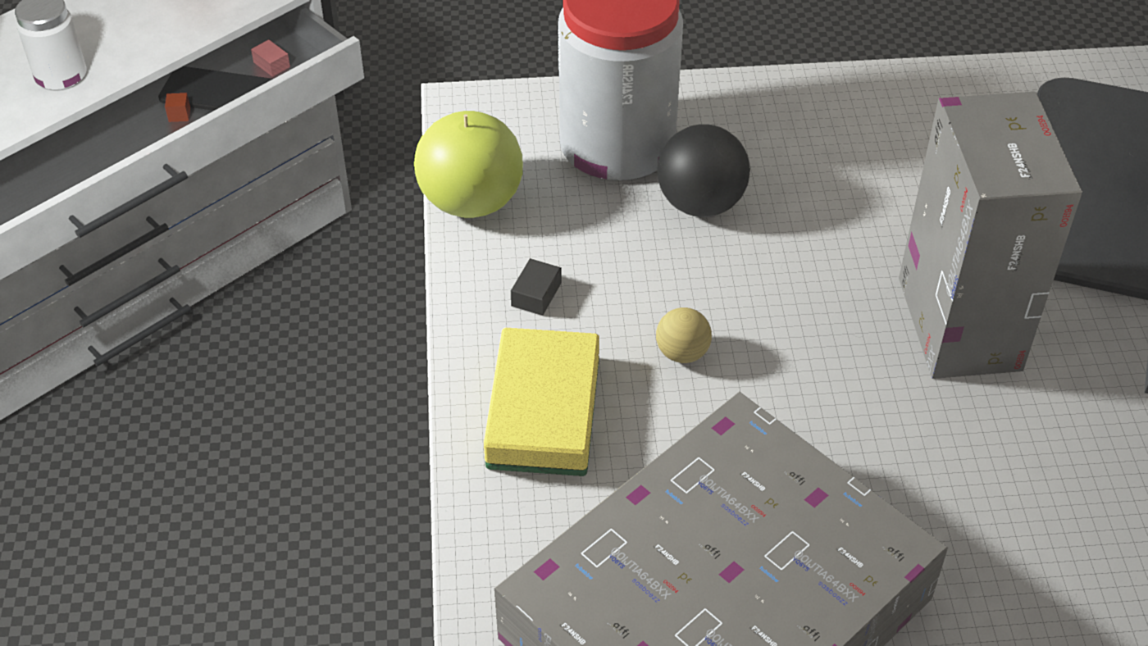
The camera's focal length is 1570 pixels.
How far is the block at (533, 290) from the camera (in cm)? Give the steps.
Physical size: about 3.7 cm
Edge pixels: (523, 309), (548, 264)
Apparent size = sqrt((548 - 523)^2 + (309 - 264)^2) = 51 px
Distance from the camera = focal length * physical size / apparent size = 1570 * 3.7 / 51 = 113.9 cm
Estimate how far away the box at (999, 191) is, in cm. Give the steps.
Physical size: about 19.0 cm
Edge pixels: (959, 375), (1022, 91)
Apparent size = sqrt((1022 - 959)^2 + (375 - 91)^2) = 291 px
Distance from the camera = focal length * physical size / apparent size = 1570 * 19.0 / 291 = 102.5 cm
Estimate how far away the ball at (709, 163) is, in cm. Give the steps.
Physical size: about 6.5 cm
Edge pixels: (670, 203), (736, 137)
Apparent size = sqrt((736 - 670)^2 + (203 - 137)^2) = 93 px
Distance from the camera = focal length * physical size / apparent size = 1570 * 6.5 / 93 = 109.7 cm
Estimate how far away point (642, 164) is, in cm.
115.8
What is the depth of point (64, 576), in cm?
201.9
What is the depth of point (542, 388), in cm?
100.6
